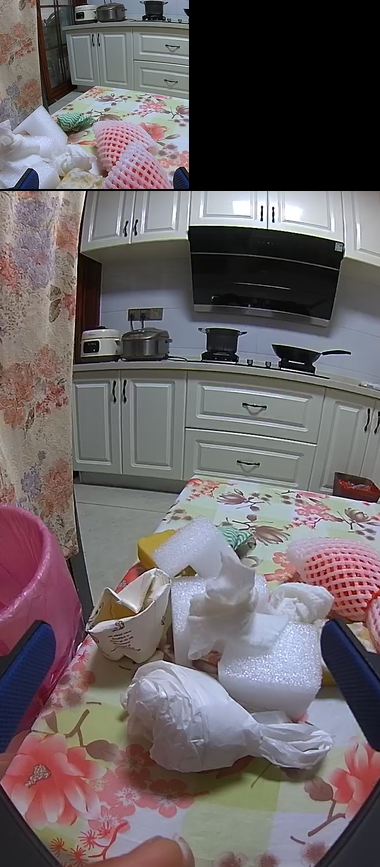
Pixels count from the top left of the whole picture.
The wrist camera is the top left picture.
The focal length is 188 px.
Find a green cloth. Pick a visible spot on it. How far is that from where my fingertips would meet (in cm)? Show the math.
Where the fingertips would meet: at (107, 173), depth ≈ 12.9 cm
Green cloth: at (75, 120), depth ≈ 38.6 cm
Ahead = object depth − fingertip depth = 38.6 − 12.9 = 25.7 cm
Right of the fingertips ≈ -6.6 cm
Down from the fingertips ≈ -3.9 cm
Straight-line distance = √(ahead² + right² + down²) = √(25.7² + (-6.6)² + (-3.9)²) = 26.8 cm
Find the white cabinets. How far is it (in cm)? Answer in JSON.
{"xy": [172, 63], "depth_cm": 154.8}
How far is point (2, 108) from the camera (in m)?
0.57
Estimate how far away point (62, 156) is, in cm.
27.4
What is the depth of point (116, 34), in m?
1.64
